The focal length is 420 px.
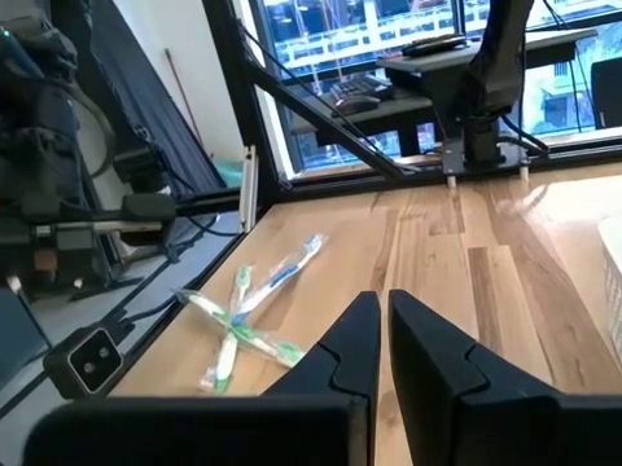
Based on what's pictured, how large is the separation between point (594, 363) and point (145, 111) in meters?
2.981

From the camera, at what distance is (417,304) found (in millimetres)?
92

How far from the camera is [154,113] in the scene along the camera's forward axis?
9.577 ft

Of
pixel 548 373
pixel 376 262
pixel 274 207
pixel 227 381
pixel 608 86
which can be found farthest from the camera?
pixel 608 86

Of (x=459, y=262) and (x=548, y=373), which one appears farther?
(x=459, y=262)

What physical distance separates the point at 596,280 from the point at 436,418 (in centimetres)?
36.7

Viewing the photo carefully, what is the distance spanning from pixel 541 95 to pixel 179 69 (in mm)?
2827

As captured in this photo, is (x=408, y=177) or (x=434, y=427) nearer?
(x=434, y=427)

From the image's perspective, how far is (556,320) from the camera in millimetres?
319

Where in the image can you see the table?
(384, 317)

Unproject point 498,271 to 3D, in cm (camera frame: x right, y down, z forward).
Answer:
(18.5, 3.8, 39.9)

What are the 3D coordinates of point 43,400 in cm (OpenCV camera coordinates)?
(-102.5, 64.6, 170.2)

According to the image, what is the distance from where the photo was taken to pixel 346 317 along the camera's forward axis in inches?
3.40

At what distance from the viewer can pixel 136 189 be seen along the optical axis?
79.8 cm

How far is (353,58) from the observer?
3353 mm

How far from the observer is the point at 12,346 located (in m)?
1.943

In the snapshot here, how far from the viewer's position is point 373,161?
671 mm

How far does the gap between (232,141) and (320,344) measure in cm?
364.1
